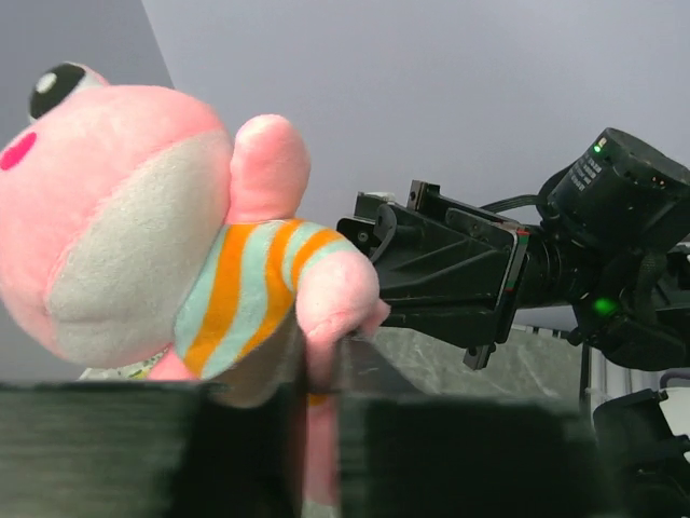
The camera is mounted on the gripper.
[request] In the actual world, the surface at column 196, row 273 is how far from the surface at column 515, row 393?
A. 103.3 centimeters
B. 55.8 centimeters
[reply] B.
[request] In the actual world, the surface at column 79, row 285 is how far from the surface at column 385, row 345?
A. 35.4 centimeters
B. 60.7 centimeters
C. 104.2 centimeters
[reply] B.
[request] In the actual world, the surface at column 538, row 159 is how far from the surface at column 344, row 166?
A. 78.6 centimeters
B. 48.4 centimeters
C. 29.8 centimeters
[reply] C.
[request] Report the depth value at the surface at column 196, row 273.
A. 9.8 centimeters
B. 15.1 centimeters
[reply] B.
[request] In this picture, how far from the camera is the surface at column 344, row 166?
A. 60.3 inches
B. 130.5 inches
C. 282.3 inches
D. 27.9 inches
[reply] D.
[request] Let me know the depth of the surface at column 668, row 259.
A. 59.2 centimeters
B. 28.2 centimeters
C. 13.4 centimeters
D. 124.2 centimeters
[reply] B.
